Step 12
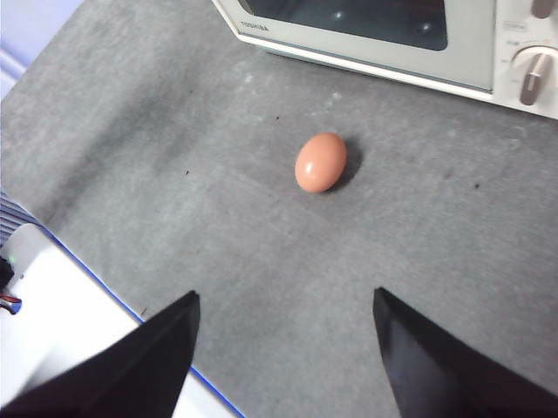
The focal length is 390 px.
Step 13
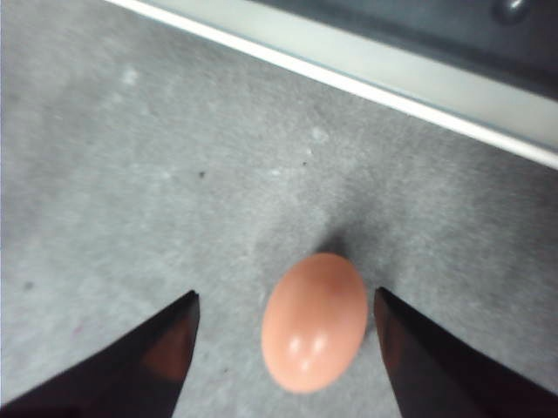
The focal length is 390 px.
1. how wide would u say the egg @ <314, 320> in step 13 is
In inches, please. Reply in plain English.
Measured across, the egg @ <314, 320> in step 13 comes to 1.7 inches.
